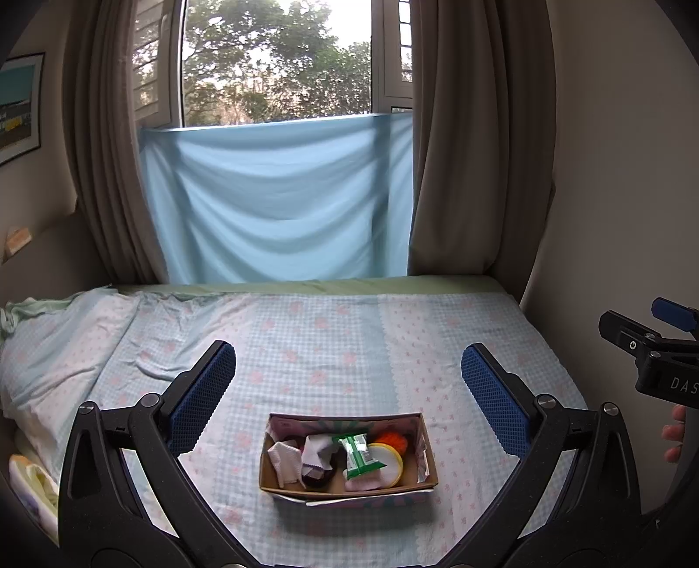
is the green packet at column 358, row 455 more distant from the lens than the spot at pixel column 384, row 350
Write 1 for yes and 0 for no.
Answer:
0
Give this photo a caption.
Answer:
A box of small assorted items sits on a patterned bedspread in front of a window, with gripper jaws on either side.
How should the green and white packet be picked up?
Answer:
Pinch it gently, without crushing it.
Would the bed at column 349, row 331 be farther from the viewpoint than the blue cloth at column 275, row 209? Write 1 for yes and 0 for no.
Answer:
0
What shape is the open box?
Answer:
Rectangular
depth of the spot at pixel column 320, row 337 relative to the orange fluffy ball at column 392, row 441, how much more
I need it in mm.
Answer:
around 340 millimetres
